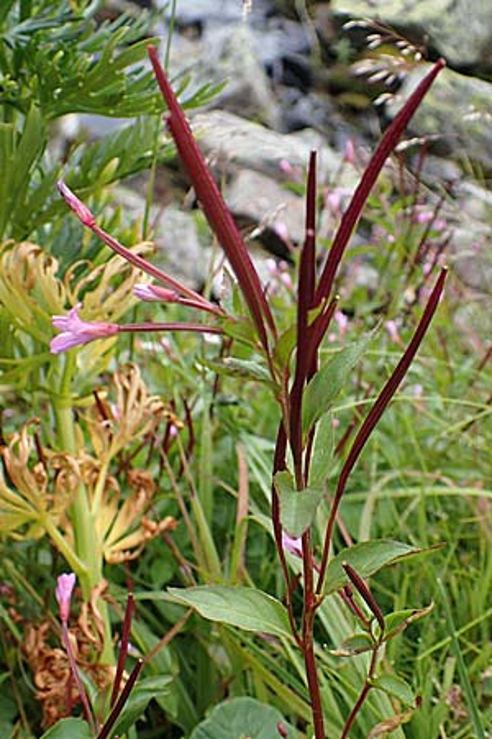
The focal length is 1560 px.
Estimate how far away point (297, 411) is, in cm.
27.2
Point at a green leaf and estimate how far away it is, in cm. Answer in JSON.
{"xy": [236, 608], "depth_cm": 29.9}
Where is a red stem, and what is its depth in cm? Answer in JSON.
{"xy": [379, 413], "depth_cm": 28.2}
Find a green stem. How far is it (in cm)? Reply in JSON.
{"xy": [79, 511], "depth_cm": 42.9}
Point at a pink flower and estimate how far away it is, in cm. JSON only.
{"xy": [77, 330], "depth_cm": 27.7}
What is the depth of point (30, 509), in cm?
41.9
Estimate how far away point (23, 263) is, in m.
0.423
